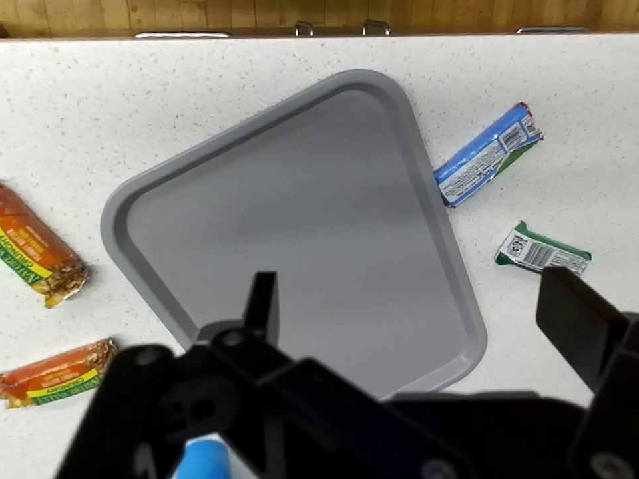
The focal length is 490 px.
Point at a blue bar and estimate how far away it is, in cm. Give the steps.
Location: (486, 156)
Endpoints: (439, 192), (534, 118)
Size in the image = sqrt((534 - 439)^2 + (192 - 118)^2) = 120 px
True size ≈ 11.6 cm
Distance = focal length * true size / size in the image = 490 * 11.6 / 120 = 47.4 cm
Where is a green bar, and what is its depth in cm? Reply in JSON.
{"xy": [543, 251], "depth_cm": 55.5}
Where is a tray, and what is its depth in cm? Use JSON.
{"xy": [299, 233], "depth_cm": 49.0}
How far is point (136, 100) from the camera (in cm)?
40.5
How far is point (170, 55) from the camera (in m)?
0.396
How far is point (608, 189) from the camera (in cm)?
56.1
